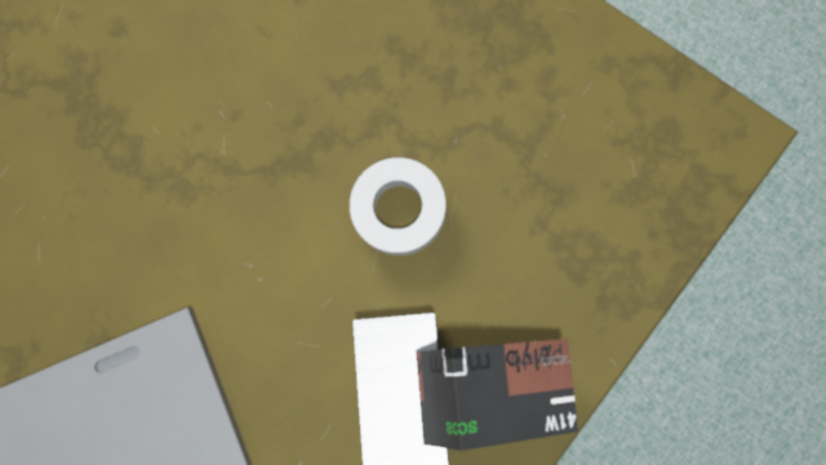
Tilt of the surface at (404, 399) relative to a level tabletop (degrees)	0 degrees
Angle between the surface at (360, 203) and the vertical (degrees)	90 degrees
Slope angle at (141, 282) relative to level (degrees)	0 degrees
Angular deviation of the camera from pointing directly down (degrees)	9 degrees
